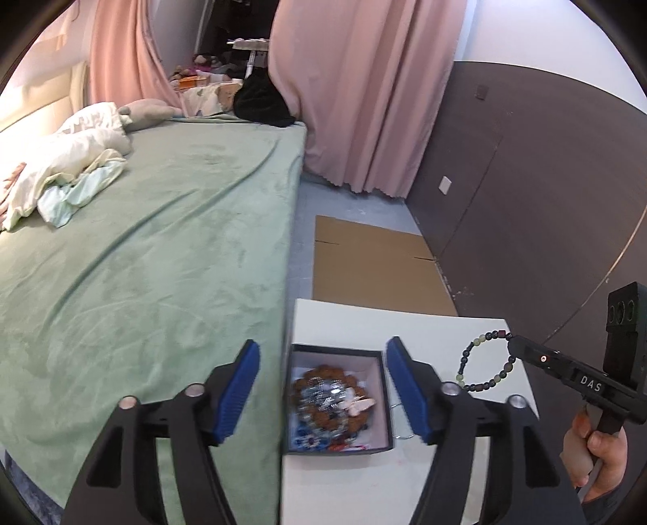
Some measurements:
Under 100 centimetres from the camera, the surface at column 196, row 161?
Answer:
yes
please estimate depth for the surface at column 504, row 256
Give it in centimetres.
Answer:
Around 80.4 centimetres.
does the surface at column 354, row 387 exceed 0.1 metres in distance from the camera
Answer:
yes
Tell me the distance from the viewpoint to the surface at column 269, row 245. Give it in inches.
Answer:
18.3 inches or so.
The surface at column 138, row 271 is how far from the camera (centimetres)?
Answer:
It's 34.2 centimetres away.
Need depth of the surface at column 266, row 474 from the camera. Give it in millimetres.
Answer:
It's about 199 millimetres away.
